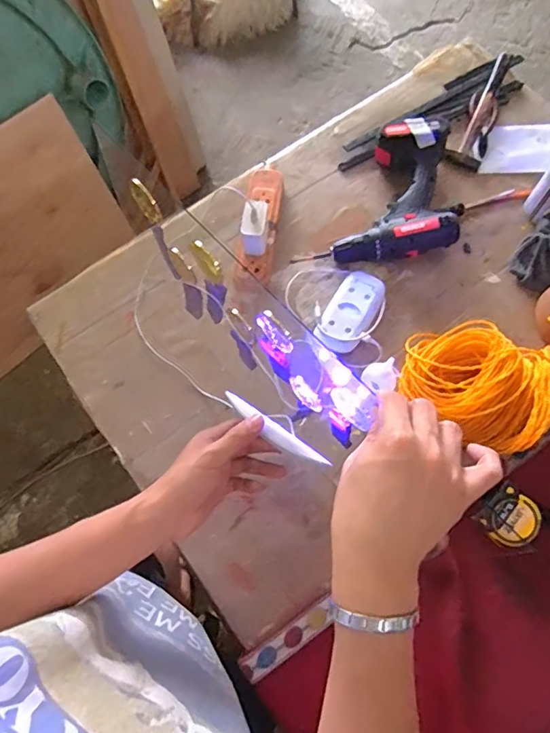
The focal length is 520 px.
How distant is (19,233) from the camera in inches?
52.55

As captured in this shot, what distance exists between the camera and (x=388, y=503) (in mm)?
329

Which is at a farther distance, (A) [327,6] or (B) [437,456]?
(A) [327,6]

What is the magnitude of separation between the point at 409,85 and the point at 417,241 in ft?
1.118

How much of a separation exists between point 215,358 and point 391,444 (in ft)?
1.410

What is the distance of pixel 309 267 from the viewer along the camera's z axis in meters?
0.775

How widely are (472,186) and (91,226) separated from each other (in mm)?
1036

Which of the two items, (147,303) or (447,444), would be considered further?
(147,303)

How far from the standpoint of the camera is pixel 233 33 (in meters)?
1.892

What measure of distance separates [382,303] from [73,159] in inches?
38.40

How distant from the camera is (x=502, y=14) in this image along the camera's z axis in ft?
6.701

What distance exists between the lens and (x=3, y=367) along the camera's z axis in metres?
1.469

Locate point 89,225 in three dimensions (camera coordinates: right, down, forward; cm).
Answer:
(-51.7, -39.3, 144.6)

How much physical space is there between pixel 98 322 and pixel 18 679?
0.513 metres

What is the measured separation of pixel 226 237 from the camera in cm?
81.2

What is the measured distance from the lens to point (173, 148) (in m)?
1.549

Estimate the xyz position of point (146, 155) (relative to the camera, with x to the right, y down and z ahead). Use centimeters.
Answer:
(-37.4, -61.5, 151.0)

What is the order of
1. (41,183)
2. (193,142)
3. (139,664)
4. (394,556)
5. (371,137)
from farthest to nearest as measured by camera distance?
(193,142) → (41,183) → (371,137) → (139,664) → (394,556)

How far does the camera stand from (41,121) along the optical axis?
1.203 m

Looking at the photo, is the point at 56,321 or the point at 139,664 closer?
the point at 139,664

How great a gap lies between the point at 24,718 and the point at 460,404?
21.43 inches

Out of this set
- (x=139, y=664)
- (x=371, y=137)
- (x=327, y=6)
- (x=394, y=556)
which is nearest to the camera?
(x=394, y=556)

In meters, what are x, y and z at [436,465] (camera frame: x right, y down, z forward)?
(0.105, 0.064, 0.336)
